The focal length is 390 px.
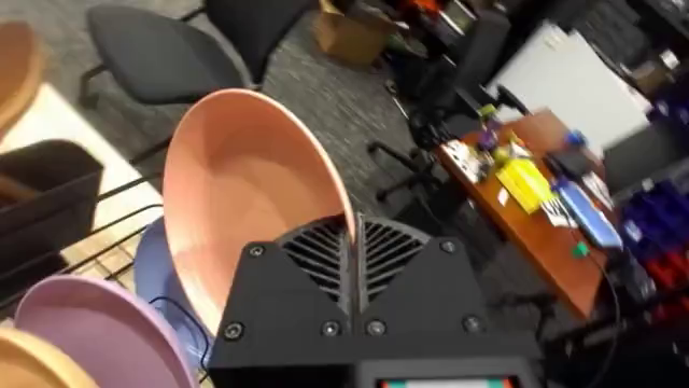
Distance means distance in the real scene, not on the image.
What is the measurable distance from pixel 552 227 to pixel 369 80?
2163 mm

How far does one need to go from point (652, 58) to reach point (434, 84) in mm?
1369

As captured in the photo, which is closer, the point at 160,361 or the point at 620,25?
the point at 160,361

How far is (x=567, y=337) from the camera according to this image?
7.223 ft

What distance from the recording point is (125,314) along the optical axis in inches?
11.59

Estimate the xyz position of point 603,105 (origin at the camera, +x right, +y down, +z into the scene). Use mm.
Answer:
(1688, -554, 2611)

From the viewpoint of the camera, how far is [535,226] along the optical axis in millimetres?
1348

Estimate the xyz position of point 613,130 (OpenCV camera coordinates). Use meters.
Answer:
(1.747, -0.381, 2.603)

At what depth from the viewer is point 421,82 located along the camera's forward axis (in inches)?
123.19

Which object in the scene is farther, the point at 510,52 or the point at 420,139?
the point at 510,52

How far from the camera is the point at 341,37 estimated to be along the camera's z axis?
3.054 meters

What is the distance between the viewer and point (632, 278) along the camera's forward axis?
7.800 feet

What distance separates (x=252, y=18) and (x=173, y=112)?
2.313ft

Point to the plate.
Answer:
(253, 205)

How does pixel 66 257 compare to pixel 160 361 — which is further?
pixel 66 257

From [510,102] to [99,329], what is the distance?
228.6 centimetres

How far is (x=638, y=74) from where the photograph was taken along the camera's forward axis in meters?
2.552

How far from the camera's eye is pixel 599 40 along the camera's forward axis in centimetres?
264.3
